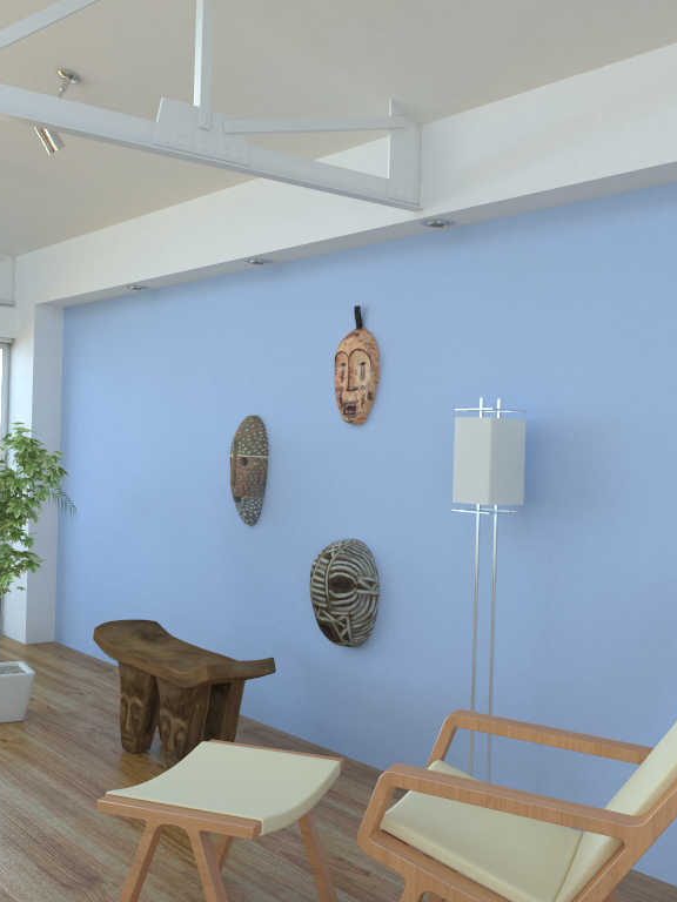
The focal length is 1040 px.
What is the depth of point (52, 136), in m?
4.35
